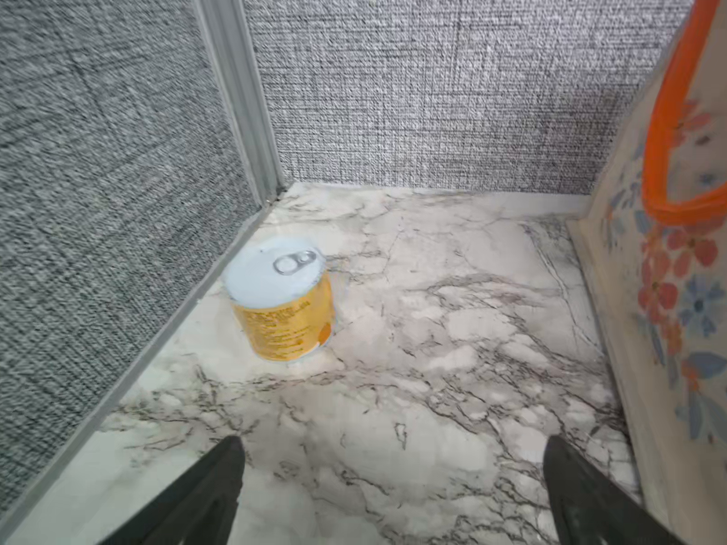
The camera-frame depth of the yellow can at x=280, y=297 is 21.2 centimeters.
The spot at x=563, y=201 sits 39.3 centimeters from the camera.
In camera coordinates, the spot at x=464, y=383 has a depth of 21.7 centimeters.
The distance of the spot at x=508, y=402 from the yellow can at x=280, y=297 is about 17.2 centimeters.
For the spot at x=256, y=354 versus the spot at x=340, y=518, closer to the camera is the spot at x=340, y=518.
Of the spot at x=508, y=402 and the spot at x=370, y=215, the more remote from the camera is the spot at x=370, y=215.
